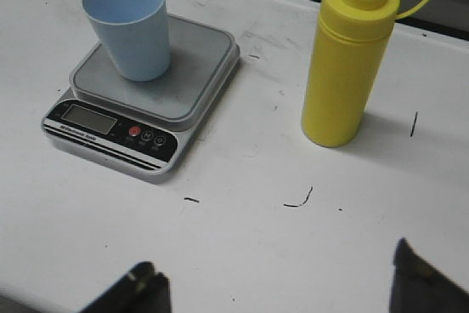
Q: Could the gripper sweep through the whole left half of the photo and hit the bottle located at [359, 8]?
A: No.
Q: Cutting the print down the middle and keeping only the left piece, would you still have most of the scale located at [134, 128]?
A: Yes.
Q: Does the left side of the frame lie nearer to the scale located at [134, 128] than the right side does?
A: Yes.
